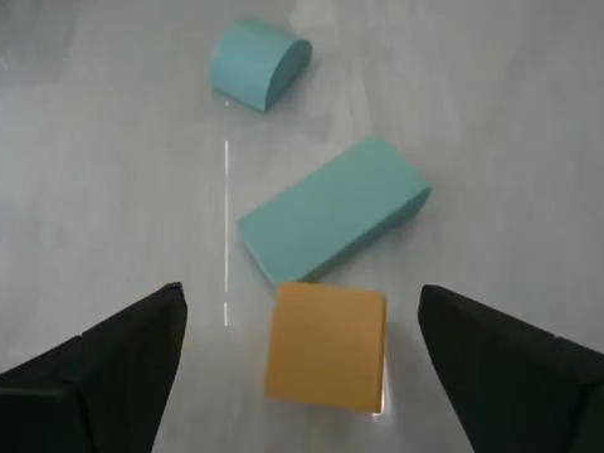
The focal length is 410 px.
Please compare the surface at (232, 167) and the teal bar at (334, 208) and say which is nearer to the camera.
That would be the teal bar at (334, 208).
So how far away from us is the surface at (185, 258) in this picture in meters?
Around 0.145 meters.
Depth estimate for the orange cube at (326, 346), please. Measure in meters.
0.104 meters or so.
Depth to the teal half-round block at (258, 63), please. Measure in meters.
Somewhere near 0.155 meters.
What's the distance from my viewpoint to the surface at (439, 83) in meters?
0.173 meters or so.
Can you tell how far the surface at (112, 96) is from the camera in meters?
0.174 meters.
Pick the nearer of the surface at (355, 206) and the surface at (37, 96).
The surface at (355, 206), it seems.
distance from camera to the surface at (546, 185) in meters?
I'd say 0.154 meters.
